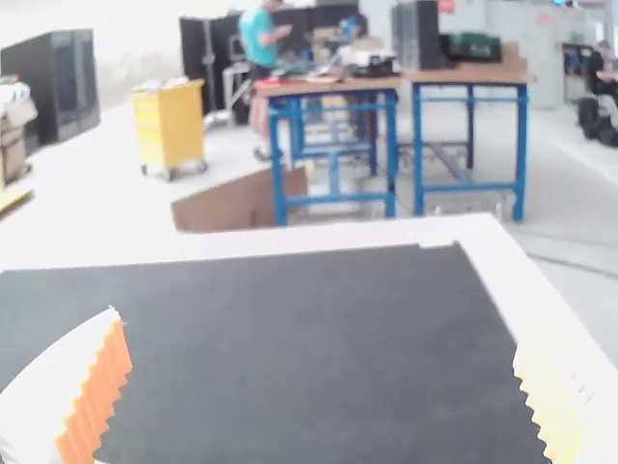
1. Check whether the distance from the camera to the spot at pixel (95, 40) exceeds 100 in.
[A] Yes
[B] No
A
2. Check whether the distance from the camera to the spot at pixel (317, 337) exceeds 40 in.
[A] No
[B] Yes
A
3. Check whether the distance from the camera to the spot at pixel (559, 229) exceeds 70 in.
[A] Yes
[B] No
A
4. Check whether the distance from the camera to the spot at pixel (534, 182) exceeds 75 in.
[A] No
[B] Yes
B
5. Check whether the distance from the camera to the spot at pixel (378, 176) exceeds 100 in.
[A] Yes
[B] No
A
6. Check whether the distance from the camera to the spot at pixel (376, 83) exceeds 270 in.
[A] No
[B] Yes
A
